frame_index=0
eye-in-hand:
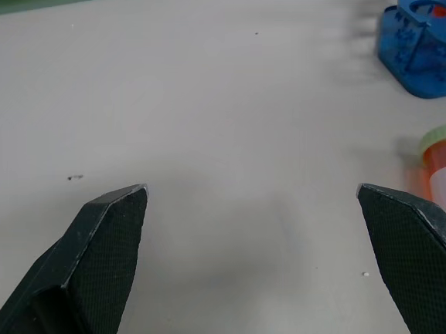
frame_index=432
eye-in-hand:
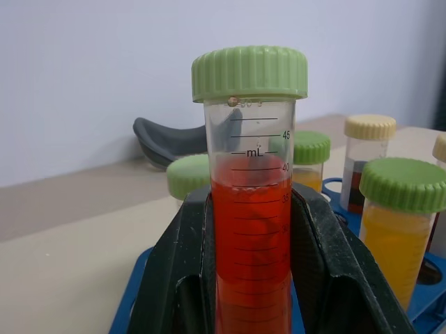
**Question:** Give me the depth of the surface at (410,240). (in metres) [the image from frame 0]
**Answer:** From the lens, the surface at (410,240) is about 0.073m away.

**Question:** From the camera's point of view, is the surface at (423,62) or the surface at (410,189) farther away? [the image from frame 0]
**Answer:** Ranking the surface at (410,189) and the surface at (423,62) by depth, the farther comes out as the surface at (423,62).

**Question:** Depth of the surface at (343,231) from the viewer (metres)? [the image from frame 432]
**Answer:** The surface at (343,231) is at a depth of 0.066m.

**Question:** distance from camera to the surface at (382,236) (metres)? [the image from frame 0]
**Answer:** The surface at (382,236) lies at roughly 0.087m from the camera.

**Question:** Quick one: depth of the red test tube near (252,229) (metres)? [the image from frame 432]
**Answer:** The depth at the red test tube near (252,229) is 0.075m.

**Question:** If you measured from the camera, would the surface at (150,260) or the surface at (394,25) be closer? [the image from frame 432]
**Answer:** For the surface at (150,260) versus the surface at (394,25), closer to the camera is the surface at (150,260).

